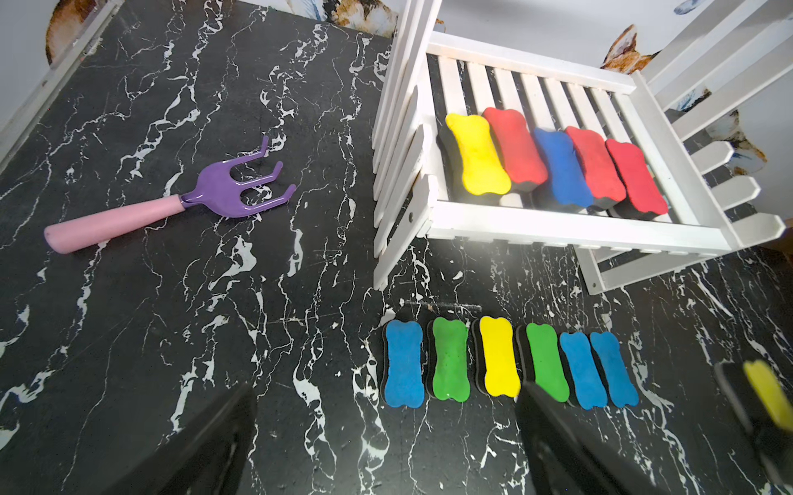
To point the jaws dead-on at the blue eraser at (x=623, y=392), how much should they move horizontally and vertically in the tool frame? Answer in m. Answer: 0.251m to the right, 0.180m down
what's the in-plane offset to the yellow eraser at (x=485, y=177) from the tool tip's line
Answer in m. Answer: 0.069m to the right, 0.038m up
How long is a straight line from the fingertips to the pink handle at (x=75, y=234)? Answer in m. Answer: about 0.319m
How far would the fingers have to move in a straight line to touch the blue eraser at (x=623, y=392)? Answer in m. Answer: about 0.336m
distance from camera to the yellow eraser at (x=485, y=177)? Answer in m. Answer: about 0.194m
